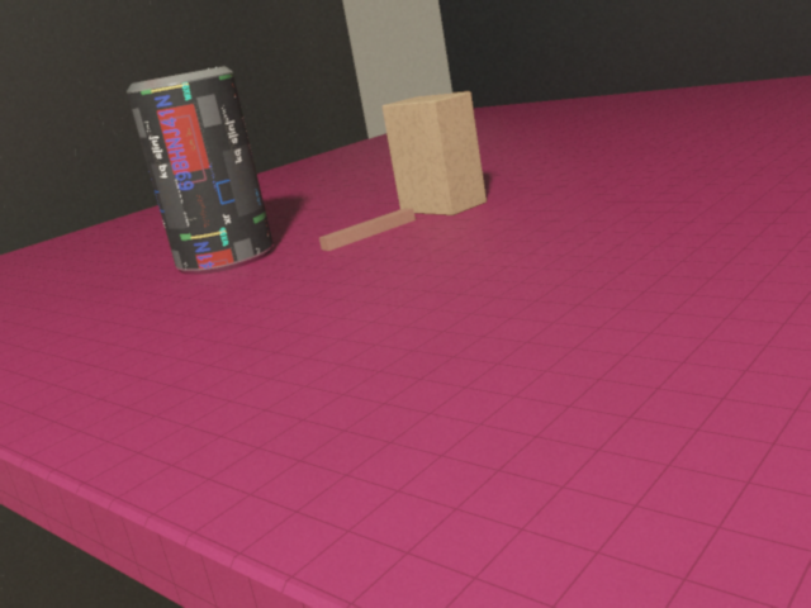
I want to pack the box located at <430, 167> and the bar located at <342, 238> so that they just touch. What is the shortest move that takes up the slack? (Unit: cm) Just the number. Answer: 1.4
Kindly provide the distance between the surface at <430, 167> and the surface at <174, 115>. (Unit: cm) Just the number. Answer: 17.0
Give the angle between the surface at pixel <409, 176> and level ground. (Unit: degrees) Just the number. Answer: 90
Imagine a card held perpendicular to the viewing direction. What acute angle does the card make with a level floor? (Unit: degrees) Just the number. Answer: 71
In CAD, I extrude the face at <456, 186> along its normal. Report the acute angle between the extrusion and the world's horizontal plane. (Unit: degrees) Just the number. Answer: 0
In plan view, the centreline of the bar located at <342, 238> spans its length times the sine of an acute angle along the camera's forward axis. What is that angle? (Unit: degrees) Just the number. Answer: 39
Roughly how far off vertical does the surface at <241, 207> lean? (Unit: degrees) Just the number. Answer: 0
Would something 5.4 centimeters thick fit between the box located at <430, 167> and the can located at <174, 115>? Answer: Yep.
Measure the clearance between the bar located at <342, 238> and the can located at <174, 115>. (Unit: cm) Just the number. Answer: 3.6
